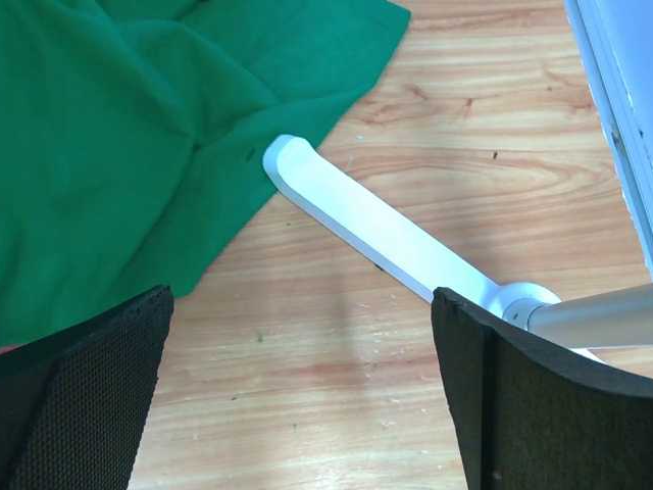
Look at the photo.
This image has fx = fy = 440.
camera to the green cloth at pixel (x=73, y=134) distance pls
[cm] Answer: Approximately 22.5 centimeters.
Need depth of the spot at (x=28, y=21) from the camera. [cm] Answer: Approximately 22.2 centimeters.
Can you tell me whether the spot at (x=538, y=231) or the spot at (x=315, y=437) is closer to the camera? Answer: The spot at (x=315, y=437).
